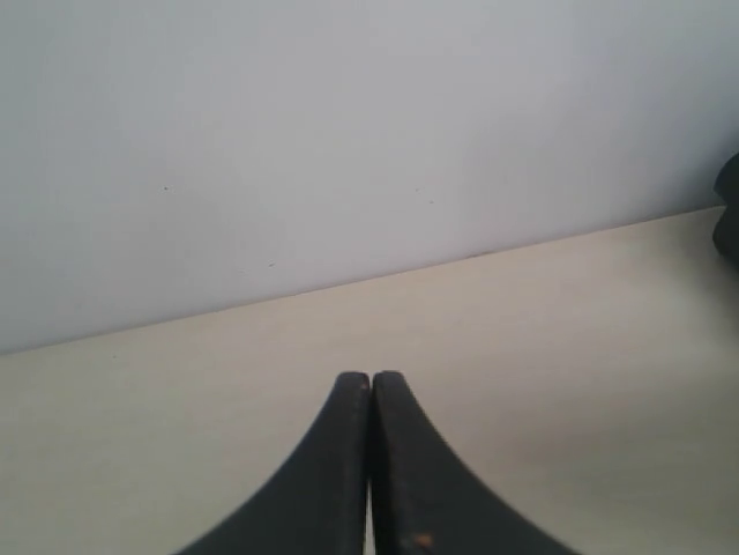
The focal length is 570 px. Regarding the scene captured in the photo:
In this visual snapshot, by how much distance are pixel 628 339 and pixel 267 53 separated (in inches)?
17.69

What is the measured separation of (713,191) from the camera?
71.1cm

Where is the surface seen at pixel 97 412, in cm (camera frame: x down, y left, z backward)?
(15.1, 26.0, -55.2)

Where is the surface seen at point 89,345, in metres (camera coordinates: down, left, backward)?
(0.107, 0.332, -0.684)

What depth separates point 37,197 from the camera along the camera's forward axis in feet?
2.15

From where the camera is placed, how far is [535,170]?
0.68 meters

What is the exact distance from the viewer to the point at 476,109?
0.65 metres

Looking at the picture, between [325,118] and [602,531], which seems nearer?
[602,531]

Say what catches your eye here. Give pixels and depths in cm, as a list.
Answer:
- table (554, 335): 51.8 cm

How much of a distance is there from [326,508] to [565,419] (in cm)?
39.2

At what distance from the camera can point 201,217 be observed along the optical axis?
26.68 inches

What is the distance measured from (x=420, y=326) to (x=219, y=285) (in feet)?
0.92

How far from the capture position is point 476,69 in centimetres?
62.5

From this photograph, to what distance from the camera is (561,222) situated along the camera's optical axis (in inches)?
28.11

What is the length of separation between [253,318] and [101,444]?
8.30 inches

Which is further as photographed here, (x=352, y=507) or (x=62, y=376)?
(x=62, y=376)

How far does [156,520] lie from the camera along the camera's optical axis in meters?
0.41

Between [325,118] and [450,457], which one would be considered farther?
[325,118]
